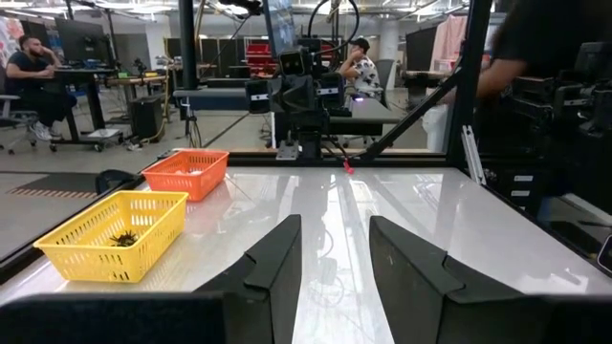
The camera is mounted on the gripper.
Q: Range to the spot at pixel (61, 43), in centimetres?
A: The camera is 347.0 centimetres from the spot at pixel (61, 43).
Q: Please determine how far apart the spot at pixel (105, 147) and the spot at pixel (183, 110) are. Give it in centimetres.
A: Somewhere around 361.4 centimetres.
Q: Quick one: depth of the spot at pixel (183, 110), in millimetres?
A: The depth is 1138 millimetres.
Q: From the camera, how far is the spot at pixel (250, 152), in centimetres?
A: Its depth is about 80.7 centimetres.
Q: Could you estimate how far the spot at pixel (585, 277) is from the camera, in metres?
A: I'd say 0.369 metres.
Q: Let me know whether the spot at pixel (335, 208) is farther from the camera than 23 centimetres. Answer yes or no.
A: Yes
